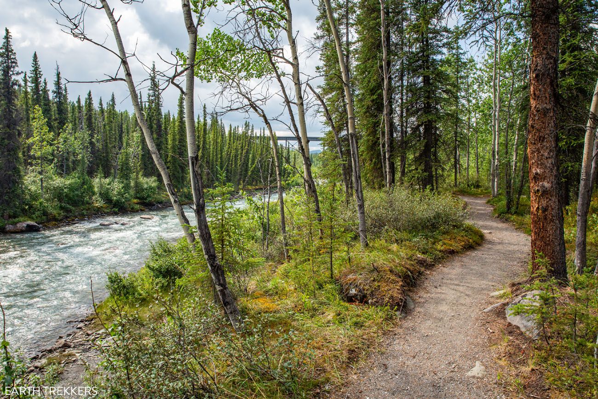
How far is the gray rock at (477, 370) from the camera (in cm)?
330.3
